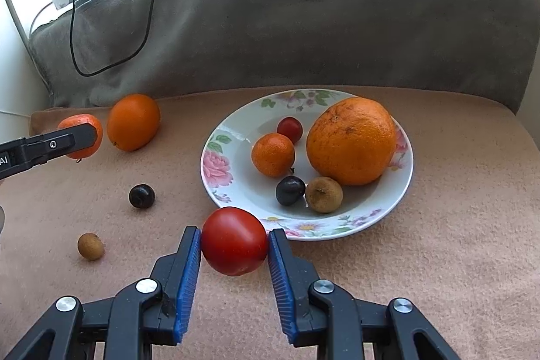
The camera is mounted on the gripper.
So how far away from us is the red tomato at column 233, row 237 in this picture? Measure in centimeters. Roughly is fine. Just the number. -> 11
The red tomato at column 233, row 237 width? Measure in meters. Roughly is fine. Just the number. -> 0.03
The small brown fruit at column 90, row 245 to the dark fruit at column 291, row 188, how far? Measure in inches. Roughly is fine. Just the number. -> 7
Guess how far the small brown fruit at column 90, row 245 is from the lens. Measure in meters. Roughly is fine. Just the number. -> 0.21
